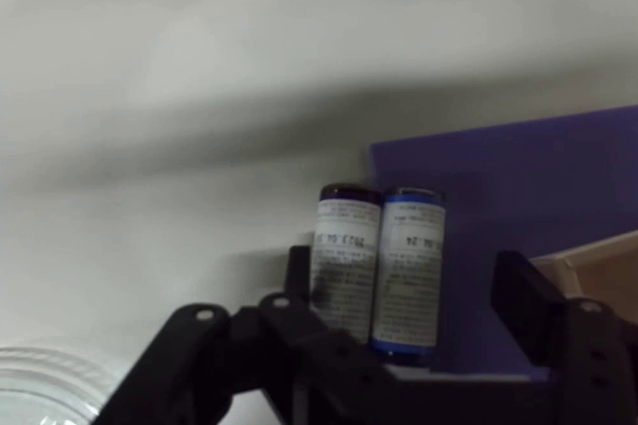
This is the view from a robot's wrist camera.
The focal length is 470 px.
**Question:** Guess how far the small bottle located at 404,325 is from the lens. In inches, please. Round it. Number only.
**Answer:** 6

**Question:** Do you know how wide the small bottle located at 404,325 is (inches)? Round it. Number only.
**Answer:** 1

